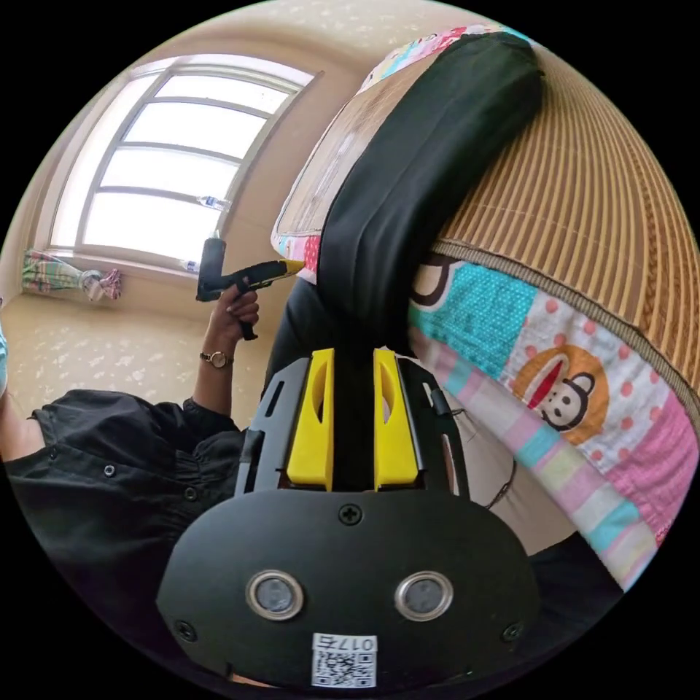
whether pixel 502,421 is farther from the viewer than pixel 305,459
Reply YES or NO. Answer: YES.
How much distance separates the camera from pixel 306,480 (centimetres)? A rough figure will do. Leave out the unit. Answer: 6
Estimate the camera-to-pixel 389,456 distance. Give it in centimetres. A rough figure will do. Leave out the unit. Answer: 6
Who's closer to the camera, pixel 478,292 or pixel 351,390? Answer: pixel 478,292
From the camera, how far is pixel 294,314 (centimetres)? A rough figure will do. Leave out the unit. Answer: 44
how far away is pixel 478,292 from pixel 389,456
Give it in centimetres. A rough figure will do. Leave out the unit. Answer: 15
